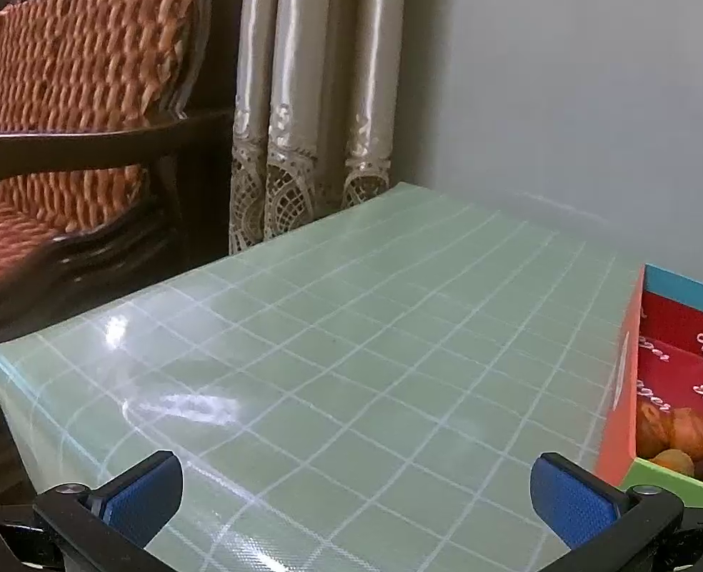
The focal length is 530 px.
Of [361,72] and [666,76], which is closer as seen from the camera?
[666,76]

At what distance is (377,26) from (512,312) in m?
0.42

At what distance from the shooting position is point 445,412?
10.70 inches

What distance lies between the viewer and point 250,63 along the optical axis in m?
0.62

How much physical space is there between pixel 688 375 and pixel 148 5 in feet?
2.84

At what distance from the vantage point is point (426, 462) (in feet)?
0.78

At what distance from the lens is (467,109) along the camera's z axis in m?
0.65

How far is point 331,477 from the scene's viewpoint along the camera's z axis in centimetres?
22.3

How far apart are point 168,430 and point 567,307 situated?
0.31 m

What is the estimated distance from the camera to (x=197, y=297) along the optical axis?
14.03 inches

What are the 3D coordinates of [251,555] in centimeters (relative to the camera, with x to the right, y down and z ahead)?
(-3.9, 10.2, 18.1)

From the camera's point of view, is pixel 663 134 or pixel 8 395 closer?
pixel 8 395

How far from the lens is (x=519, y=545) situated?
19.5 cm

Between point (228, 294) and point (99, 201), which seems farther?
point (99, 201)

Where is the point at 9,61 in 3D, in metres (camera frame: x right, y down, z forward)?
(-0.872, -0.595, 1.076)

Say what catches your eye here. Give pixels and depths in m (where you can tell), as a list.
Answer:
- box (619, 377)
- wooden sofa (24, 133)
- green gridded table (331, 335): 0.331 m

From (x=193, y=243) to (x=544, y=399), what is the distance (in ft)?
1.98

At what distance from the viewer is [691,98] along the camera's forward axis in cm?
48.0
